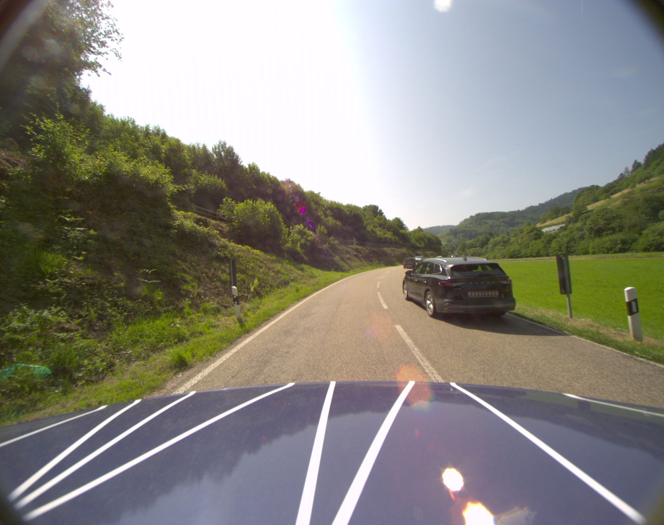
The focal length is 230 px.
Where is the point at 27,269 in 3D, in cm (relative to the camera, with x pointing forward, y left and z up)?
(404, 530, -8)

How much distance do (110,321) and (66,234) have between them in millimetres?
2555

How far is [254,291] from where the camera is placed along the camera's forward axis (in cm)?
944

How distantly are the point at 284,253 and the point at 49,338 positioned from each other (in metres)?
17.8

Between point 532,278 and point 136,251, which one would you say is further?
point 136,251

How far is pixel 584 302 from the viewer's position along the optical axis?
15656 millimetres

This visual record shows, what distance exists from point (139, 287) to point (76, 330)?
61.6 inches

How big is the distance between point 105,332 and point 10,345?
45.9 inches

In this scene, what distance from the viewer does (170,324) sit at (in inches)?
211

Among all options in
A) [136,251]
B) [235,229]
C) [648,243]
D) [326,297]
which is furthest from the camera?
[648,243]

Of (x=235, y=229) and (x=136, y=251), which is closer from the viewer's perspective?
(x=136, y=251)

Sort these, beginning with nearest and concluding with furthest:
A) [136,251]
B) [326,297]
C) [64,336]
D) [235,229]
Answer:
[64,336], [136,251], [326,297], [235,229]

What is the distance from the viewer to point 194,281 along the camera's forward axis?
7.48 metres

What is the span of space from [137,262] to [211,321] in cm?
256

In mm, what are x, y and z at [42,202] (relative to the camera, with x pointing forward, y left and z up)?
(5105, 6376, 1376)

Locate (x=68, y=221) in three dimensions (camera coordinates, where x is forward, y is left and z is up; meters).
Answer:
(5.45, 6.20, 1.02)

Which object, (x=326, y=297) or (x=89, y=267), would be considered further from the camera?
(x=326, y=297)

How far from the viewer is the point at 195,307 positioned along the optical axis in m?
6.58

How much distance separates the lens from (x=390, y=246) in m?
66.3

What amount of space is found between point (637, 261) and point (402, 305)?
58270 mm

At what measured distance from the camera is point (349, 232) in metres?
50.8

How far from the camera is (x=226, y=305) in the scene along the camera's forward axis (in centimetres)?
745

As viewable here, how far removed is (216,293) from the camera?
25.4ft
